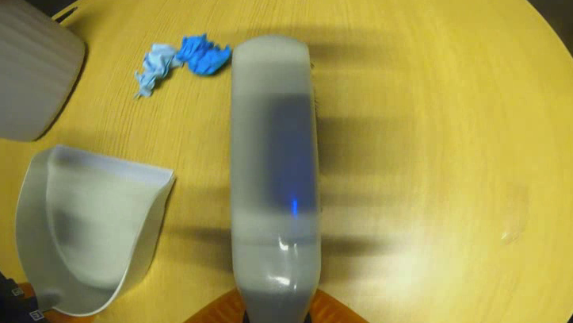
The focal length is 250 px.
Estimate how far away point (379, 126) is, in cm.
17.6
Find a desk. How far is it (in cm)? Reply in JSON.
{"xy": [438, 128], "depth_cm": 16.7}
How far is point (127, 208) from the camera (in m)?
0.20
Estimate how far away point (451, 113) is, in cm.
16.5
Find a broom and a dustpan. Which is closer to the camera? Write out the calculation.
Broom: at (273, 175), depth ≈ 9.8 cm
Dustpan: at (103, 213), depth ≈ 19.9 cm
Depths: 9.8 < 19.9
Answer: broom
